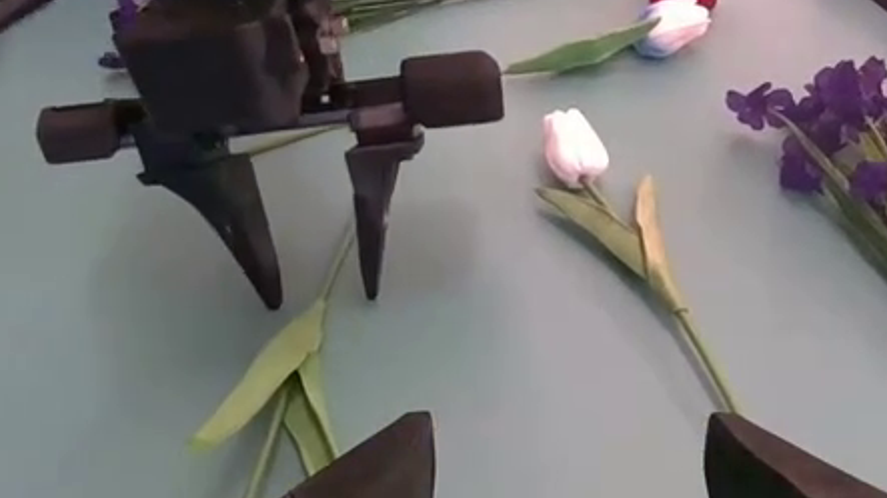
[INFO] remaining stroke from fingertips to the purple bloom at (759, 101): 29 cm.
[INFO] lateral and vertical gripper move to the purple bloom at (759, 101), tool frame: Right by 13 cm and up by 5 cm.
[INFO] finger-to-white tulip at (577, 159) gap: 26 cm.
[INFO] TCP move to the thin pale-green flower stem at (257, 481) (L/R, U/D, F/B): Left by 11 cm, down by 9 cm and forward by 12 cm.
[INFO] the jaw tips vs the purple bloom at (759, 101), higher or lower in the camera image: Lower.
